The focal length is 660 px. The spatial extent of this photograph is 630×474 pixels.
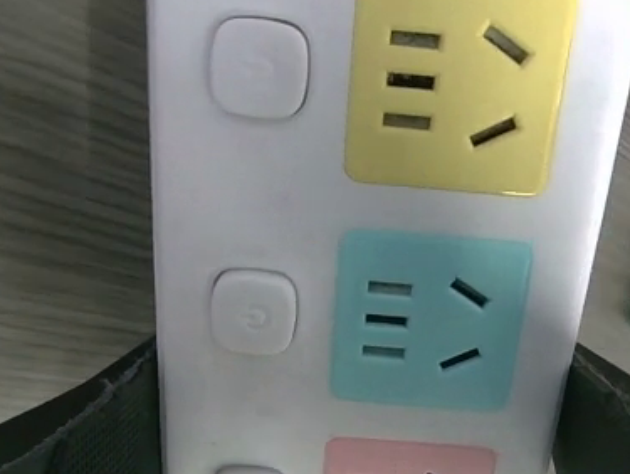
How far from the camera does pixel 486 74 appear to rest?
0.10m

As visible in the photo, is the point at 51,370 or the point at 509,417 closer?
the point at 509,417

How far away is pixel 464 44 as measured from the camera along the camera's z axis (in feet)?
0.34

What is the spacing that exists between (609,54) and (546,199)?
25 millimetres

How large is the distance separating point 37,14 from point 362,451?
10.0 cm

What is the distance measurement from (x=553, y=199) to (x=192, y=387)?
0.240 ft

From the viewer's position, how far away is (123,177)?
0.474 ft

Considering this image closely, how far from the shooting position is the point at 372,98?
0.11 metres

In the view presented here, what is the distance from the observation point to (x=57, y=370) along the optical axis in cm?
15.4

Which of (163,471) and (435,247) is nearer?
(435,247)

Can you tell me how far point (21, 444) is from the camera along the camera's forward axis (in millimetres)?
90

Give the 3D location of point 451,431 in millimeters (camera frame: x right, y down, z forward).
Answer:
(26, 37, 122)

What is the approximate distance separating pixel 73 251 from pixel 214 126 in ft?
0.17

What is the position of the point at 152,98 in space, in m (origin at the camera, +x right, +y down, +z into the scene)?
(-0.026, -0.023, 0.112)

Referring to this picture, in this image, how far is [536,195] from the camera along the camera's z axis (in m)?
0.11

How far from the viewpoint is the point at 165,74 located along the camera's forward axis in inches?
4.30

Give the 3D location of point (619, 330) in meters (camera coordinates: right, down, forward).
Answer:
(0.128, 0.039, 0.264)

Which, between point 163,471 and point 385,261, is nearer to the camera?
point 385,261

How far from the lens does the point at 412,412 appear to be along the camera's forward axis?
0.397 feet

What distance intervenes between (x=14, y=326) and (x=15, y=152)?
0.04m

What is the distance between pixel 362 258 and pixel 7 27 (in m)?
0.08
